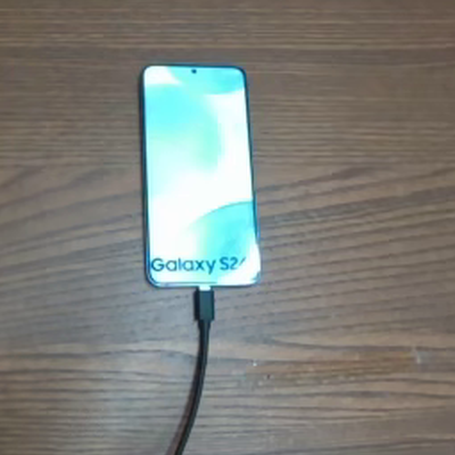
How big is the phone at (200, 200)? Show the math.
True size: about 15.6 cm
Opposite edges: (197, 67), (203, 285)
Size in the image = sqrt((203 - 197)^2 + (285 - 67)^2) = 218 px
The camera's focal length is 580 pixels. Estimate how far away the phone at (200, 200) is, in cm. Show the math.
Distance from the camera = focal length * true size / size in the image = 580 * 15.6 / 218 = 41.5 cm
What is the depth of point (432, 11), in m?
0.456
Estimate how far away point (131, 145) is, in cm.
40.3
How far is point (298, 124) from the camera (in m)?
0.422
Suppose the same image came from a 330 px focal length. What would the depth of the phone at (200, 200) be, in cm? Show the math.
Distance from the camera = focal length * true size / size in the image = 330 * 15.6 / 218 = 23.6 cm
